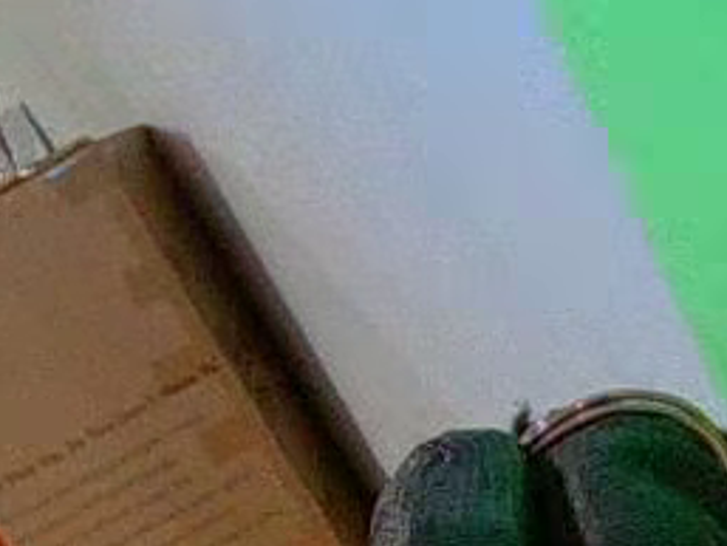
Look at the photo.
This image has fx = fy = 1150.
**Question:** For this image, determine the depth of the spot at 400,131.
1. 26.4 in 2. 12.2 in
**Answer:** 2

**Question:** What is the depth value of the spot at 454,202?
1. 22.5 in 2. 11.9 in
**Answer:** 2

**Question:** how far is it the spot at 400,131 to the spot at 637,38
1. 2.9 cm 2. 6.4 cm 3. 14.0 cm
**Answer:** 3

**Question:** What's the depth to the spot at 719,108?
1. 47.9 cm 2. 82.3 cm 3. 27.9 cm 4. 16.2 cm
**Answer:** 4

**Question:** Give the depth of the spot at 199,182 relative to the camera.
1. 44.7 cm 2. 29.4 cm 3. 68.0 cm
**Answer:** 3

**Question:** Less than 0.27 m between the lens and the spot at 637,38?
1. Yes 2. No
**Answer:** 1

